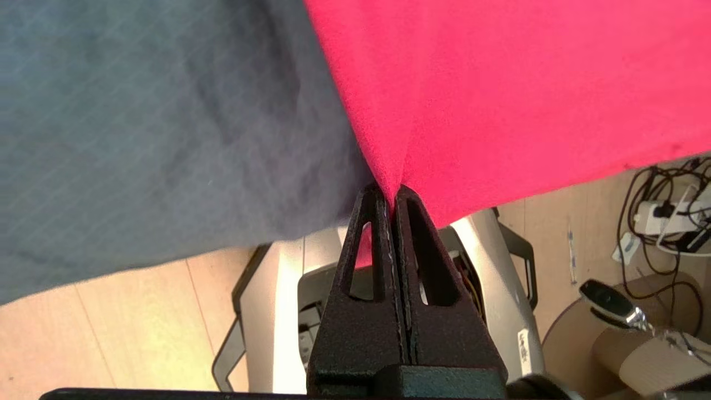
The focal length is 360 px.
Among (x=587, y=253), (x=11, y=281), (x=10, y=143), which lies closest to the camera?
(x=10, y=143)

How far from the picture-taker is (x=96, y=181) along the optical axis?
147mm

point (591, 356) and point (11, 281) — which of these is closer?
point (11, 281)

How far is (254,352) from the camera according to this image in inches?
21.70

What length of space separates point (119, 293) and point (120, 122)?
2.272 feet

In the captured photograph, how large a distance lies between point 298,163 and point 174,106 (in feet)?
0.185

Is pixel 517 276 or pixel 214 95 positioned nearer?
pixel 214 95

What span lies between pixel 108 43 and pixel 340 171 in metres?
0.104

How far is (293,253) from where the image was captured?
506 millimetres

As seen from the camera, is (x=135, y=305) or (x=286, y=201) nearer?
(x=286, y=201)

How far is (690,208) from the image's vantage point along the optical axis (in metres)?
0.936

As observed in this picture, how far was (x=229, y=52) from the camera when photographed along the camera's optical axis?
0.140 metres

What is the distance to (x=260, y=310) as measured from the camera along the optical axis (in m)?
0.529

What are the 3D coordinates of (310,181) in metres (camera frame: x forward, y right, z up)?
(0.177, -0.022, 0.011)

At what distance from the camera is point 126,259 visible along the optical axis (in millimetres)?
190

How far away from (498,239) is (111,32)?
0.580 m

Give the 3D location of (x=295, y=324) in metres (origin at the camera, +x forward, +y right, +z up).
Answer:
(0.540, -0.091, -0.180)

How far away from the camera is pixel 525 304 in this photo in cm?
63.8

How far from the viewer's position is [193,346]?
0.744 metres

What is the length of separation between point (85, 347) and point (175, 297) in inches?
7.39

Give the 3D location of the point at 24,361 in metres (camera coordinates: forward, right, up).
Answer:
(0.668, -0.619, -0.294)

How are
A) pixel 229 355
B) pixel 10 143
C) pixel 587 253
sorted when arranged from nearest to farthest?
pixel 10 143 < pixel 229 355 < pixel 587 253
